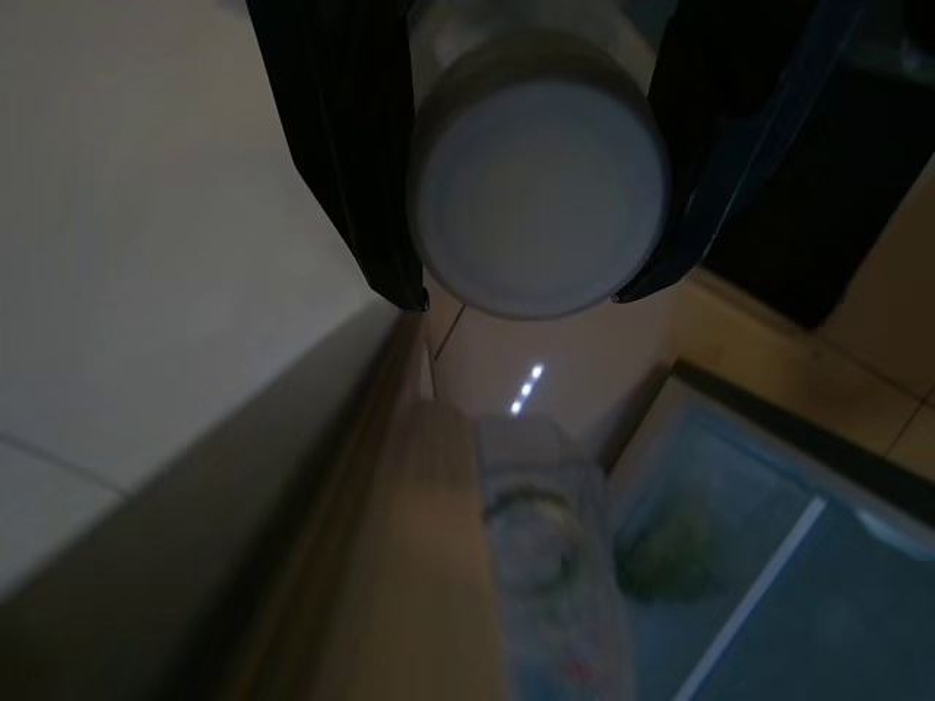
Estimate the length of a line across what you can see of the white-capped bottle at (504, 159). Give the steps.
True size ~ 3.2 cm
Edges: (411, 159), (665, 159)
Size in the image = 665 - 411 = 254 px
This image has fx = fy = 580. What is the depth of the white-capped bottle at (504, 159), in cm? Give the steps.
Depth = focal length * true size / size in the image = 580 * 3.2 / 254 = 7.3 cm
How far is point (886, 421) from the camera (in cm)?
83.8
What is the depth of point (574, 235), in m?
0.078
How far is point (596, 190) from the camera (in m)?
0.074
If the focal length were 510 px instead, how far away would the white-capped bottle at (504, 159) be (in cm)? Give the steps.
Depth = focal length * true size / size in the image = 510 * 3.2 / 254 = 6.4 cm
